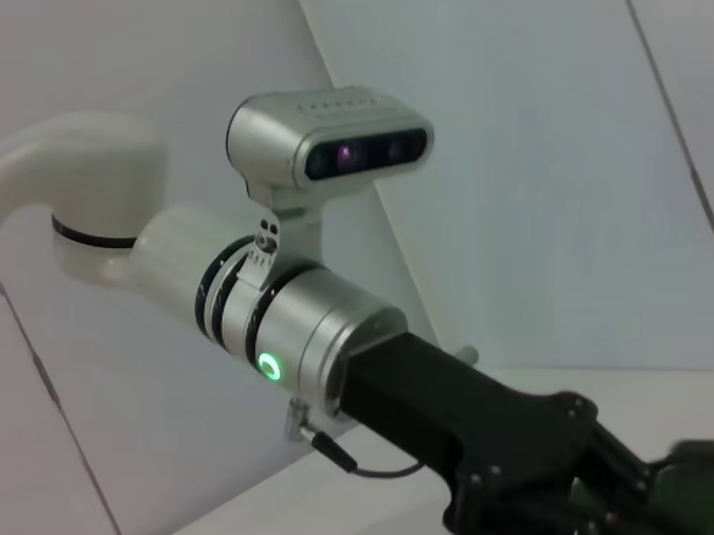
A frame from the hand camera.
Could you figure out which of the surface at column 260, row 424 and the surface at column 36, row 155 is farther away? The surface at column 260, row 424.
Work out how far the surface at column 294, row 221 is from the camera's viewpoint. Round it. Around 42 cm.
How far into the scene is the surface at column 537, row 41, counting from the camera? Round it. Around 67 cm.
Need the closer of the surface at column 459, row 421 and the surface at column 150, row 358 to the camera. The surface at column 459, row 421.
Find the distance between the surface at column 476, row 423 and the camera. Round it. Around 37 cm.
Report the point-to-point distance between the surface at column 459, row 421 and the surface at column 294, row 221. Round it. Around 12 cm.
